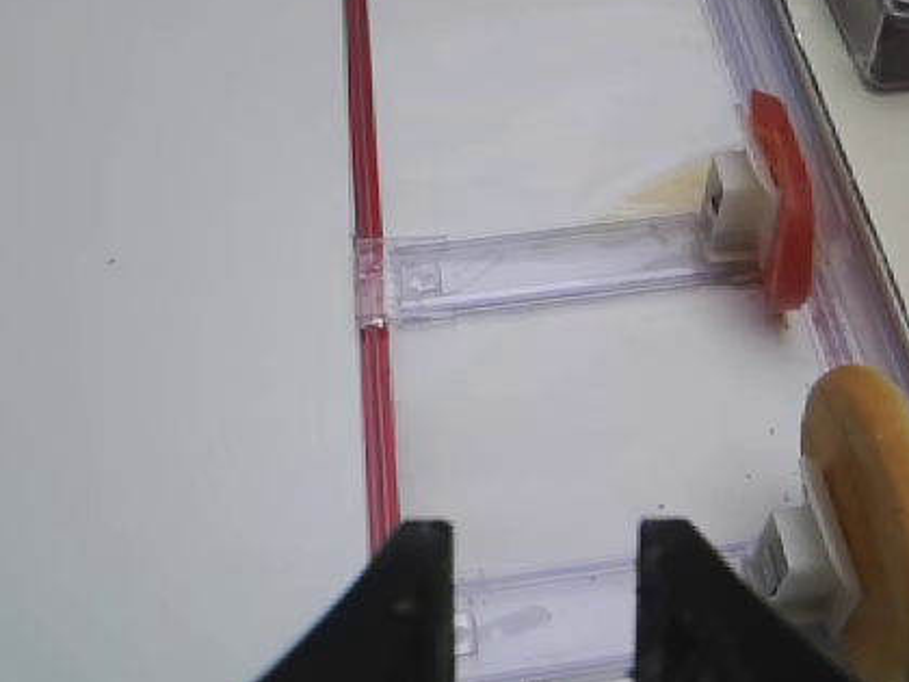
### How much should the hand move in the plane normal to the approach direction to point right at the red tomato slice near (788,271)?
Right: 86mm / down: 36mm

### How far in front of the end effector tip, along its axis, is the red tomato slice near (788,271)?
240mm

